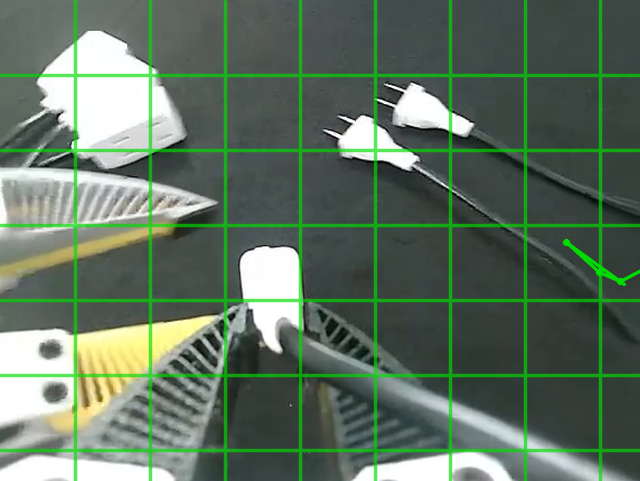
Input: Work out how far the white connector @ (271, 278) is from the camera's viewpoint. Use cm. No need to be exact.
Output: 13 centimetres.
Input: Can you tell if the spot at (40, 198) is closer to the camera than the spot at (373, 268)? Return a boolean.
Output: True
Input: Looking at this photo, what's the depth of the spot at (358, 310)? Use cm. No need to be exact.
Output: 24 centimetres.
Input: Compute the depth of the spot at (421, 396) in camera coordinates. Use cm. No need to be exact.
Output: 9 centimetres.
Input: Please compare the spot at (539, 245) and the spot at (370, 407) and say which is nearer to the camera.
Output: The spot at (370, 407).
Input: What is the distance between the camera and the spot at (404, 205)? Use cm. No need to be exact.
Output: 26 centimetres.
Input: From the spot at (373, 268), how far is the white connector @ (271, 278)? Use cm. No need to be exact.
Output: 13 centimetres.
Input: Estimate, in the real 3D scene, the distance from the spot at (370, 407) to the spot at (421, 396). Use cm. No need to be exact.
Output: 1 centimetre.
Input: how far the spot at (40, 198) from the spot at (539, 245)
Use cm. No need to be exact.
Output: 21 centimetres.
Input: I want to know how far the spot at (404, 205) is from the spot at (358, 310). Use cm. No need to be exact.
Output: 6 centimetres.
